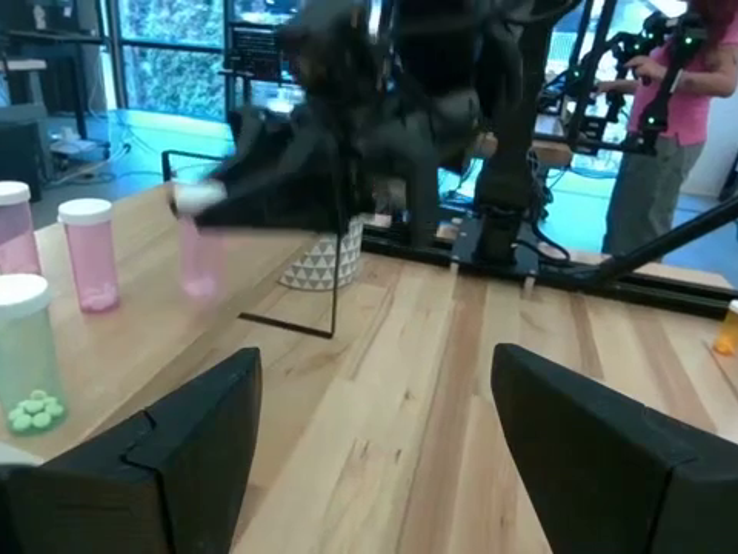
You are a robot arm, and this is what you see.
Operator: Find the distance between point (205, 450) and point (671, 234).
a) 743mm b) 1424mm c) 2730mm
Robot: a
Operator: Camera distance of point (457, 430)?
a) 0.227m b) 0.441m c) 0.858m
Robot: b
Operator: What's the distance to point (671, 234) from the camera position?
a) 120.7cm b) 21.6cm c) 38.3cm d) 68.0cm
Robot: d
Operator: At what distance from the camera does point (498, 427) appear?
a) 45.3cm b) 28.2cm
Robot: a
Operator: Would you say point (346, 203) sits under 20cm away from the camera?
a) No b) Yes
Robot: a
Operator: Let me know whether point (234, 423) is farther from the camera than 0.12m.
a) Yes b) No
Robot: b
